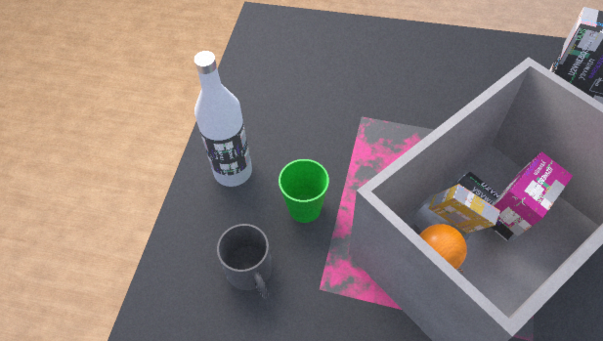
The estimated depth of the cup near (304, 187) from the camera is 94.5 cm.
The vector from the cup near (304, 187) to the box near (464, 209) has a length of 29.1 cm.
Point (403, 98) sits 108.7 cm from the camera.
The actual distance between point (534, 81) and the mug near (243, 255) is close to 56.2 cm.
The depth of the mug near (243, 255) is 89.9 cm.
Along the camera's viewing axis, the box near (464, 209) is 78.2 cm out.
